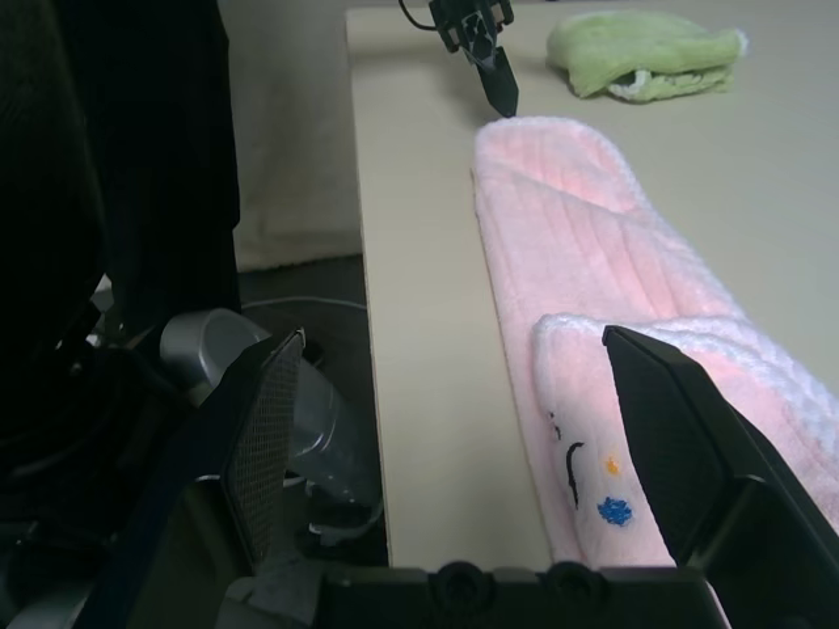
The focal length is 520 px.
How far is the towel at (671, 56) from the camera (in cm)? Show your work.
Real size ≈ 15.8 cm
Endpoints: (548, 56), (741, 56)
Size in pixels = 741 − 548 = 193 px
Distance = focal length × real size / size in pixels = 520 × 15.8 / 193 = 42.6 cm
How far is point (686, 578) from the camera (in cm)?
6.3
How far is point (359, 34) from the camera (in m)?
0.58
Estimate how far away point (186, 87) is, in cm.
58.0
